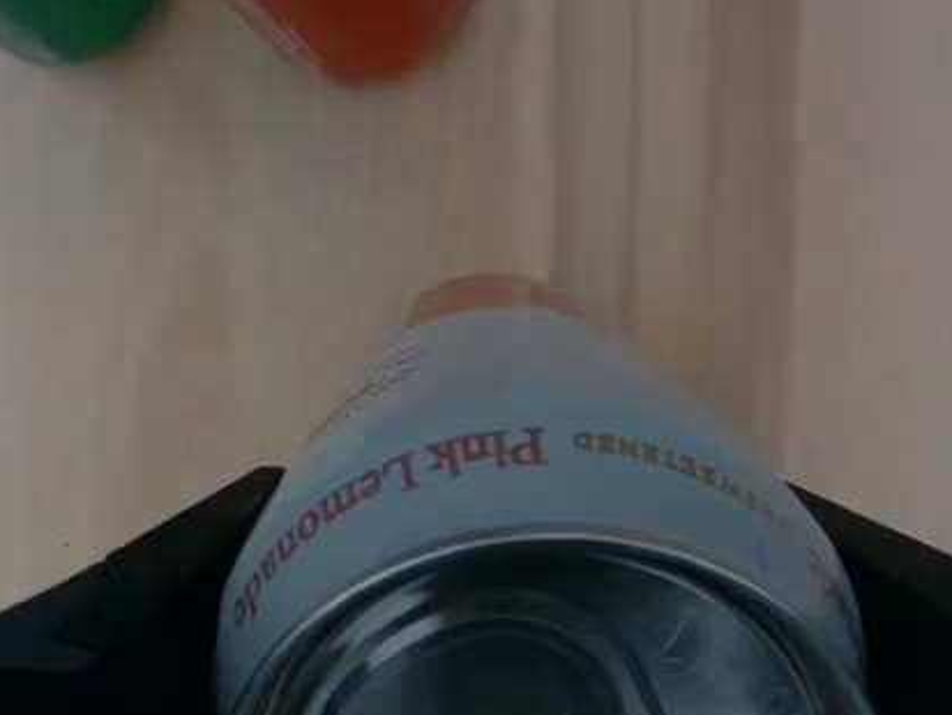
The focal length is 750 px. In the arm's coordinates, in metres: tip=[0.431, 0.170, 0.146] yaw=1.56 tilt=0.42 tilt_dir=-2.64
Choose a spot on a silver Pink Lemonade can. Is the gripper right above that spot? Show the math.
Silver Pink Lemonade can: at (542, 610)
Spot straight below the gripper: (511, 508)
Gap right in the picture ≈ 0.009 m
Gap up in the picture ≈ 0.000 m
Picture right, in the arm's axes = (cos(yaw), sin(yaw)) = (cos(1.56), sin(1.56)) = (0.011, 1.000)
Picture up, in the arm's axes = (-sin(yaw), cos(yaw)) = (-1.000, 0.011)
Move = gap right × picture right + gap up × picture up = 0.009 × (0.011, 1.000) + 0.000 × (-1.000, 0.011) = (0.000, 0.009) m
Goal = tip + move = (0.431, 0.170) + (0.000, 0.009) = (0.431, 0.179) m
Length of the move = √(0.000² + 0.009²) = 0.009 m
Lined up (within 0.02 m)? 0.009 < 0.02, so yes
